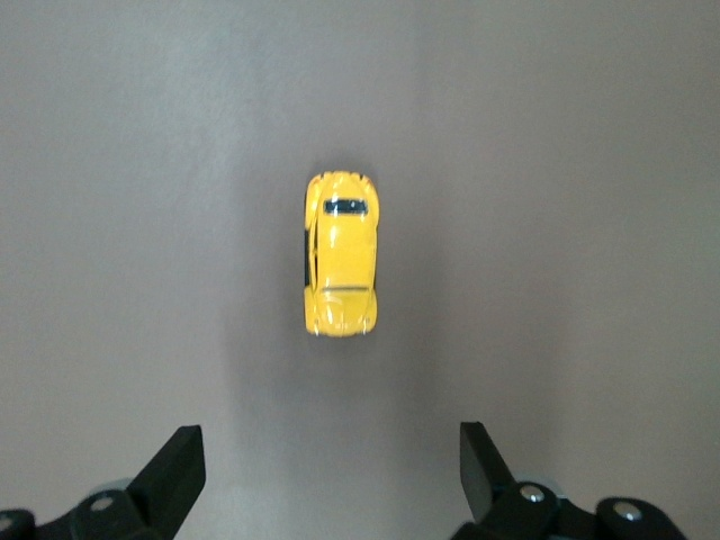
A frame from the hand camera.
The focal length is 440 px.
approx. length of the yellow beetle car - 10 centimetres
the yellow beetle car span across - 4 centimetres
camera depth of the yellow beetle car - 26 centimetres
